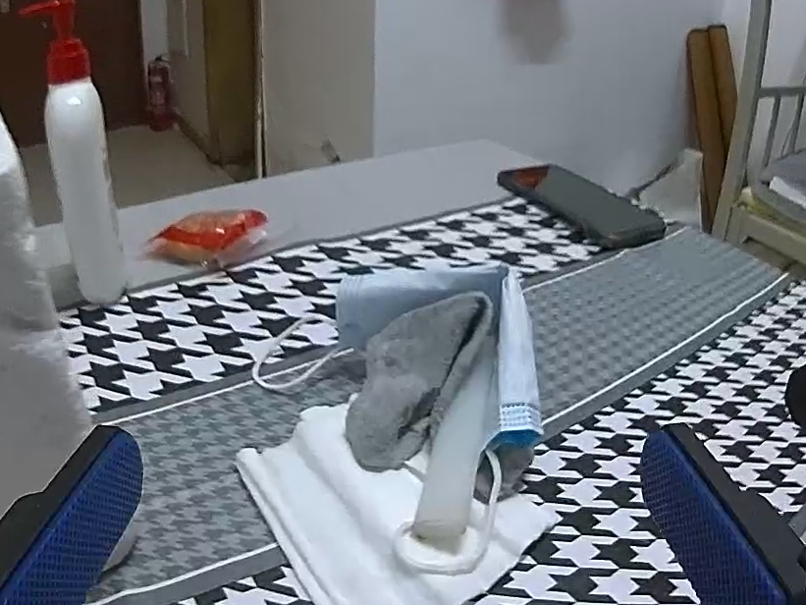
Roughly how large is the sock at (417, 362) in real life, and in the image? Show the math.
Real span ≈ 9.0 cm
Edge pixels: (357, 459), (461, 293)
Apparent span = √((461 - 357)² + (459 - 293)²) = 196 px
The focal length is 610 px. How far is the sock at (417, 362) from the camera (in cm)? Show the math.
Distance = focal length × real span / apparent span = 610 × 9.0 / 196 = 28.0 cm
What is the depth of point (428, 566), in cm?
20.4
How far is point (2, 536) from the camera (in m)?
0.070
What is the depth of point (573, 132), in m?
1.856
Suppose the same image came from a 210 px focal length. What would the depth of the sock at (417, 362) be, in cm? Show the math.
Distance = focal length × real span / apparent span = 210 × 9.0 / 196 = 9.6 cm
